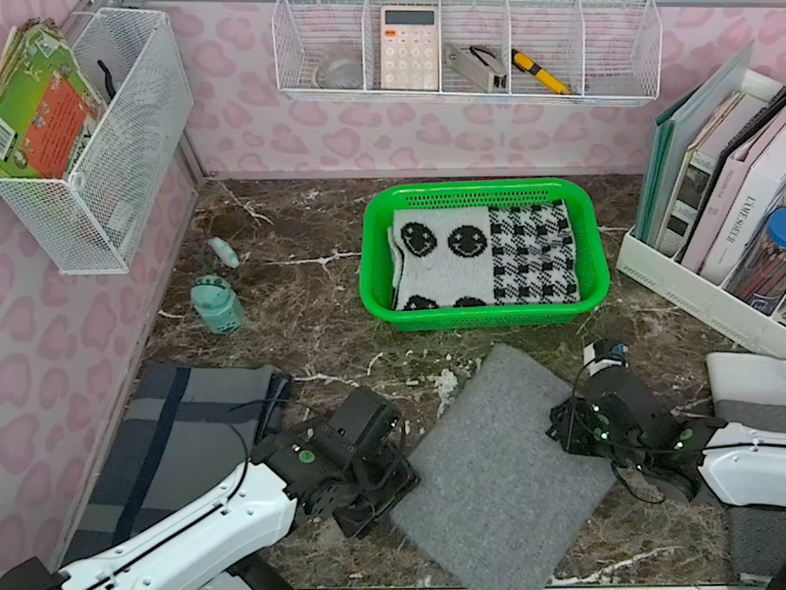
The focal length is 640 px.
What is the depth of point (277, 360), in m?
0.990
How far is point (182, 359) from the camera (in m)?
0.990
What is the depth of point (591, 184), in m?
1.218
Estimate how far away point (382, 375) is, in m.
0.969
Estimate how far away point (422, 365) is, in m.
0.977
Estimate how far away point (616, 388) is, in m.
0.690
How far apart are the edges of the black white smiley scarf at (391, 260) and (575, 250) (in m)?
0.292
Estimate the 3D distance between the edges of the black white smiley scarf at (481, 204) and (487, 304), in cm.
18.4
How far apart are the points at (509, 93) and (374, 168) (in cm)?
42.9
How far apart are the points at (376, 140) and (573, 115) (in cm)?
37.2
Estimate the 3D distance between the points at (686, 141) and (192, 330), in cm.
81.1
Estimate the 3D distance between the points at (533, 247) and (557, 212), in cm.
7.3
